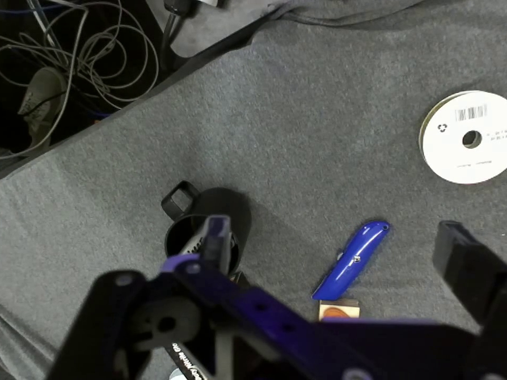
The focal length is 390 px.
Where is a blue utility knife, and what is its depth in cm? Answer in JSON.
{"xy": [363, 243], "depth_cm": 48.2}
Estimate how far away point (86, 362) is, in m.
0.079
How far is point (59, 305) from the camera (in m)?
0.597
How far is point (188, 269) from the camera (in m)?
0.113
